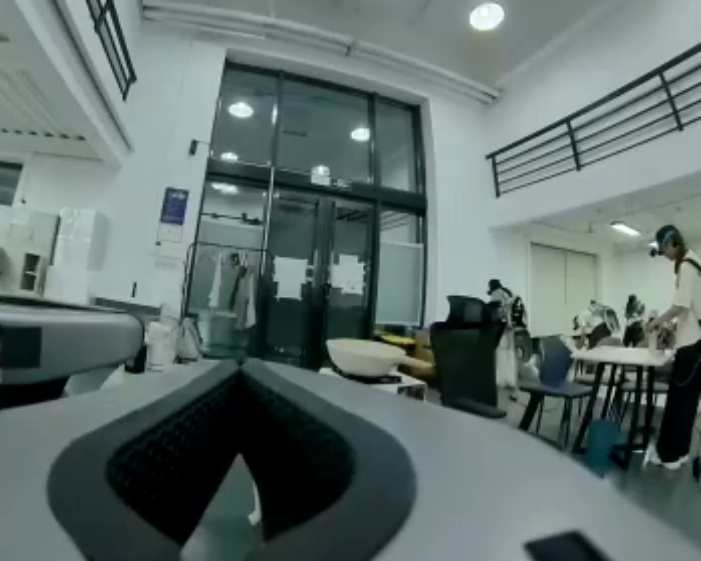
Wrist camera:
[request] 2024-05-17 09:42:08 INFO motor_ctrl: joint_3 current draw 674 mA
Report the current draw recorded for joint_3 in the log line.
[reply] The current draw recorded for joint_3 is 674 mA.
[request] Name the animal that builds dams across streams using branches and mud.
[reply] The beaver builds dams across streams using branches and mud.
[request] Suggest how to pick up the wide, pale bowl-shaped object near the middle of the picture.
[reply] Grip it firmly by the rim and keep it level as you lift, in case there is something inside.
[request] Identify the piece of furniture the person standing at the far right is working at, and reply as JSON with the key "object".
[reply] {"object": "table"}
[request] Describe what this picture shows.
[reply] A wide-angle view of a bright, white-walled workspace with tall dark-framed glass doors, railed upper levels, and people near tables and chairs on the right, seen past the dark gripper in the foreground.
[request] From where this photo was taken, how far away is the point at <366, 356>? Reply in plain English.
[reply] Close to 1.10 m.
